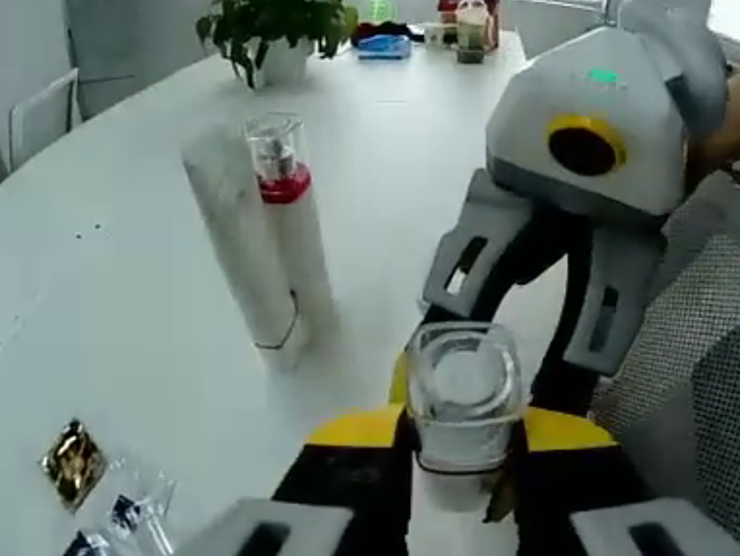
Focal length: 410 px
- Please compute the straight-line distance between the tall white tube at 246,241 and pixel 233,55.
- 777 mm
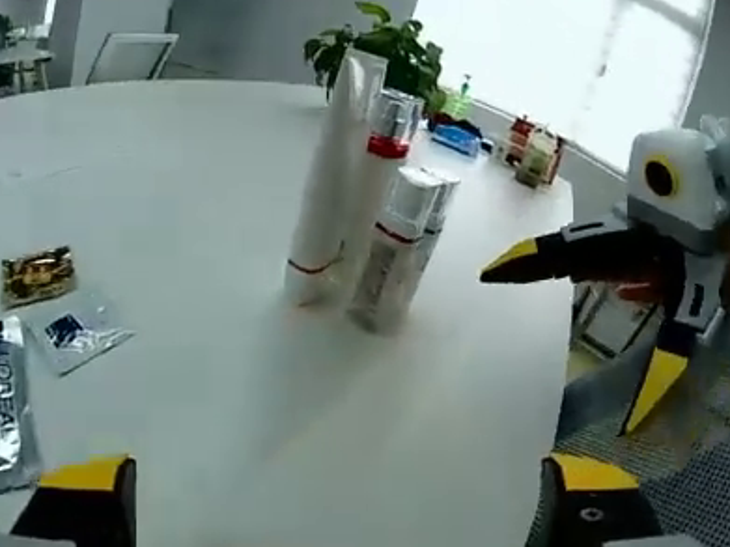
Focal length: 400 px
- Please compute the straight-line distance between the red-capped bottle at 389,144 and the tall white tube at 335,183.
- 62 mm
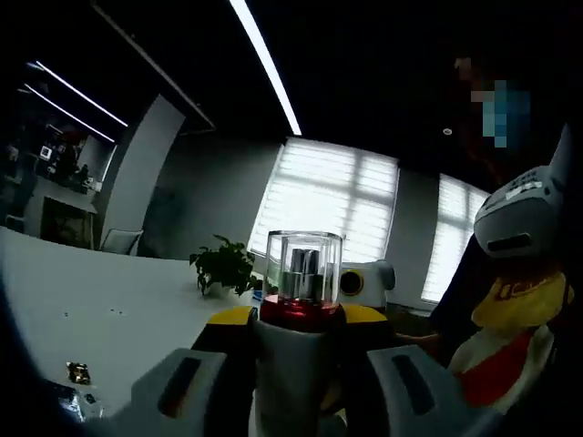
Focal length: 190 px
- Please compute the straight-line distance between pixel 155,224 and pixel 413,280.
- 4349 mm
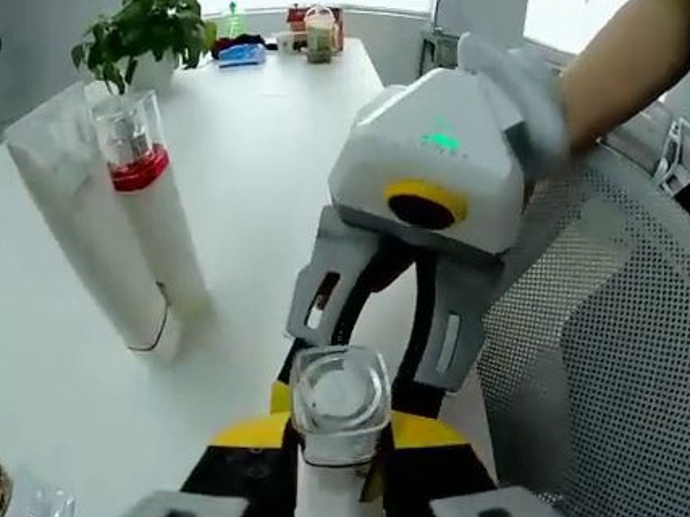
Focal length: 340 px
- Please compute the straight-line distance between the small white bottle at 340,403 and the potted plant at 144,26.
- 873 mm
